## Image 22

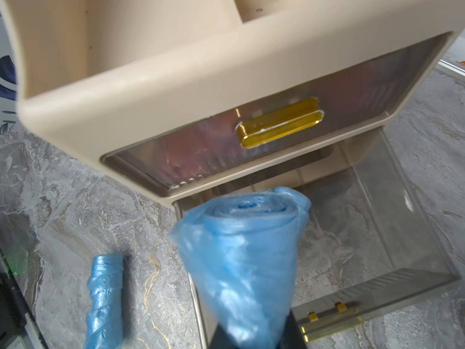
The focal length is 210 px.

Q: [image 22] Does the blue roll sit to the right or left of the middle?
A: left
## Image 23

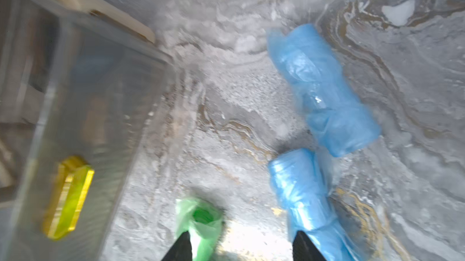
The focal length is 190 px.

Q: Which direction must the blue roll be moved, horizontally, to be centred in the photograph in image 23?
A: left
